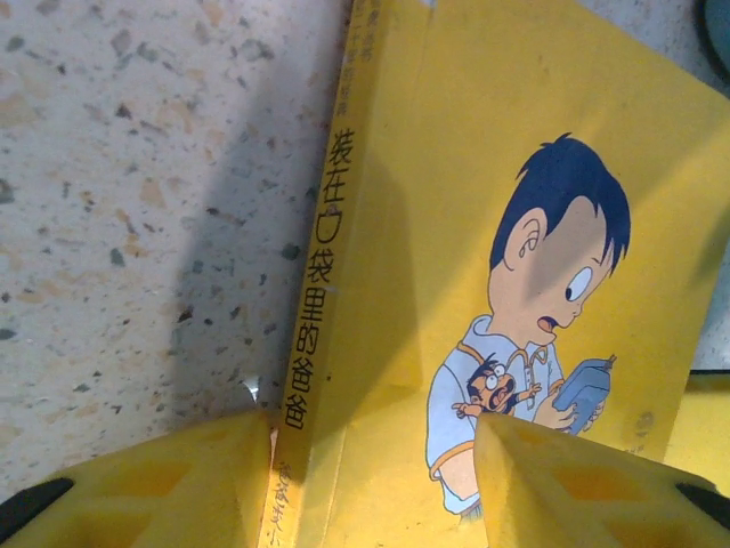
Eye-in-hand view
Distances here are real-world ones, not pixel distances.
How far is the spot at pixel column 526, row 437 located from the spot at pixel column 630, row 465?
1.6 centimeters
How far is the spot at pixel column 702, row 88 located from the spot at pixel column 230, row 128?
13.2 centimeters
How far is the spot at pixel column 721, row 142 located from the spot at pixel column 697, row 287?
4.9 centimeters
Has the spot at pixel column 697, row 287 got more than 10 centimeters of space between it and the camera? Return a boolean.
true
